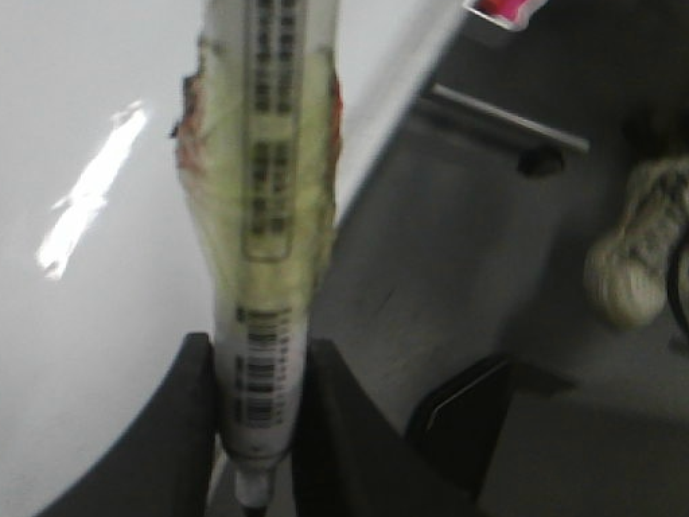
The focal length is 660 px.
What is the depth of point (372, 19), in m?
0.256
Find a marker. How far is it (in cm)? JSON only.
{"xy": [268, 171], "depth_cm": 7.4}
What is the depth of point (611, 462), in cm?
66.6
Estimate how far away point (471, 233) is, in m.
1.062
